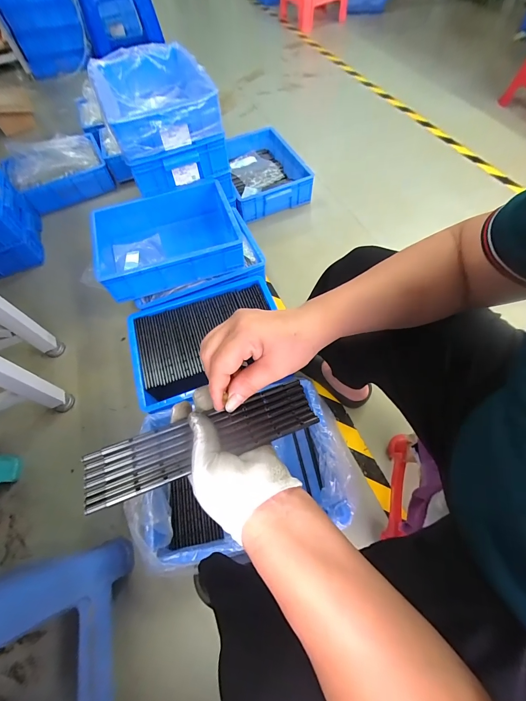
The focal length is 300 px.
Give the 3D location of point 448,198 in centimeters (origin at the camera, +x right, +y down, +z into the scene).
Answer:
(80.1, -66.0, 130.0)

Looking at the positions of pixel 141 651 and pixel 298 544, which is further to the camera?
pixel 141 651

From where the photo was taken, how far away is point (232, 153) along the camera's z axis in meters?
1.373

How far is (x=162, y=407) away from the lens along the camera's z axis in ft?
2.350

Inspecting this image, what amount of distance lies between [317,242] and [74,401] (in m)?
0.956

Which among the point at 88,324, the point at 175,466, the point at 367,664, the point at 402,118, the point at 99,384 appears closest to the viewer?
the point at 367,664

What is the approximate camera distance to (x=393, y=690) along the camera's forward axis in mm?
177

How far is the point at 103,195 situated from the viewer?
142.7 centimetres

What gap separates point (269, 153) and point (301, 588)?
62.60 inches

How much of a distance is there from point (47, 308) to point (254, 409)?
3.184ft

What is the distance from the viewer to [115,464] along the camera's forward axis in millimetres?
276

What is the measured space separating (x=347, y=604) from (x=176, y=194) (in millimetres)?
1100

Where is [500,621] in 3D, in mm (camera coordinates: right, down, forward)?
(212, 242, 265)

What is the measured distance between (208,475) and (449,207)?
1531 mm

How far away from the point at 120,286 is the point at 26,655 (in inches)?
33.03

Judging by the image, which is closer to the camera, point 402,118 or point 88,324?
point 88,324

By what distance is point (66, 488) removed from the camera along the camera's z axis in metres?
0.748

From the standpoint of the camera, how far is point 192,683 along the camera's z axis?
0.557 m

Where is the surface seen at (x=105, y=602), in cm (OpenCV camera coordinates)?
(-29.6, 47.4, 55.9)

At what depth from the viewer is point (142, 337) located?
0.836 metres

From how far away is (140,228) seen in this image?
3.284ft

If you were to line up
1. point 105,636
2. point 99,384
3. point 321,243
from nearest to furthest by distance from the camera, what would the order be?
point 105,636
point 99,384
point 321,243
